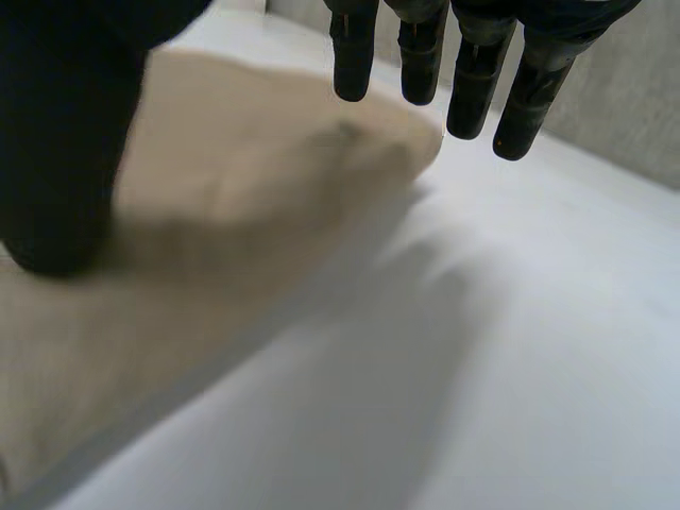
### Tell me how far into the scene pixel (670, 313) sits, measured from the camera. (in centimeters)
Around 25.5 centimeters.

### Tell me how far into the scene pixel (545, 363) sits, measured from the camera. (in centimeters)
Around 20.5 centimeters.

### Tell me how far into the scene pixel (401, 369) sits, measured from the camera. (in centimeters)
Around 18.9 centimeters.

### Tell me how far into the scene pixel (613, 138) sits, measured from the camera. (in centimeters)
Around 50.7 centimeters.

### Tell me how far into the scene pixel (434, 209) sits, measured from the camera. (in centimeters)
Around 28.9 centimeters.

